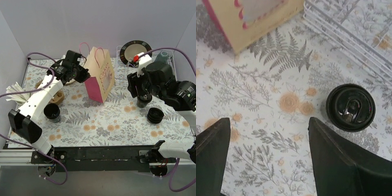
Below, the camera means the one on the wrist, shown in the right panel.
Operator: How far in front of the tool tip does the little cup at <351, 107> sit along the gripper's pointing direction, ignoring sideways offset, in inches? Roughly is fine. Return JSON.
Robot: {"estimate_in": 6}
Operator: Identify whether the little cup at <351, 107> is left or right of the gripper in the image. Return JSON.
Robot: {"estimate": "right"}
